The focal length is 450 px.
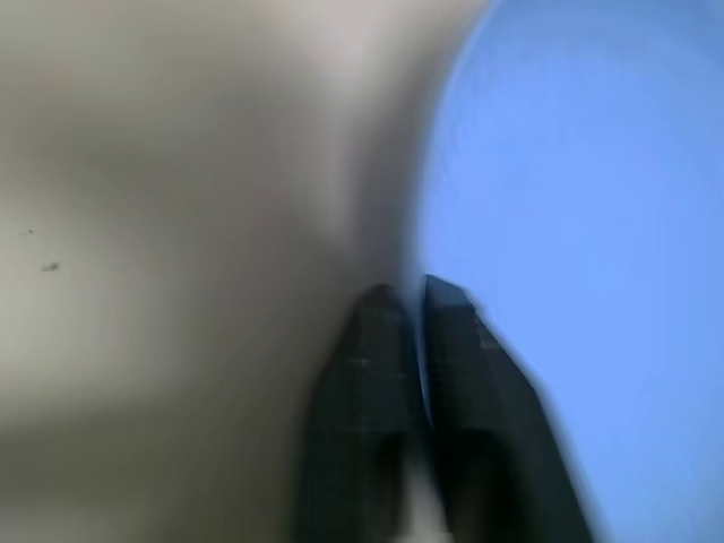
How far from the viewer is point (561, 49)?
5.12 inches

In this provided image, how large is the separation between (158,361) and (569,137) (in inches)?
4.86

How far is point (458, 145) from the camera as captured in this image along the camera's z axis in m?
0.111

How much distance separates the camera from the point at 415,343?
0.265ft

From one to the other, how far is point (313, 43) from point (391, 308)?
7.6cm

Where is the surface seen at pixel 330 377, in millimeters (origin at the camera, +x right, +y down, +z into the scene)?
(-4, 16, 66)

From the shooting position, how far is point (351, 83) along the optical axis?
115 mm

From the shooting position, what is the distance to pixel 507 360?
0.226ft

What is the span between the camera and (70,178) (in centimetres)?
8.0

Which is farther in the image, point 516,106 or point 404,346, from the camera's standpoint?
point 516,106

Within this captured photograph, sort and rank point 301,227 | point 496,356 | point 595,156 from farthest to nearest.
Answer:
point 595,156 → point 301,227 → point 496,356

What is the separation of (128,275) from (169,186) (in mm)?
20

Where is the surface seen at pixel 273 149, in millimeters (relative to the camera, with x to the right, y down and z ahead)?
(-19, -27, 100)

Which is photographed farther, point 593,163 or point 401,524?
point 593,163

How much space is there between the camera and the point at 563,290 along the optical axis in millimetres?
121

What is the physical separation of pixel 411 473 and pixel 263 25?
0.339ft

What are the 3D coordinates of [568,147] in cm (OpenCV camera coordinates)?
(6.2, -3.6, 13.0)

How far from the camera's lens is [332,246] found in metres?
0.101

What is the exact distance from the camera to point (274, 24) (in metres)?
0.109

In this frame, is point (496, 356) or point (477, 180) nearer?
point (496, 356)

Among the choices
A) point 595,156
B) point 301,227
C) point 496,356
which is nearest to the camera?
point 496,356

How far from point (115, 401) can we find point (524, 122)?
118mm
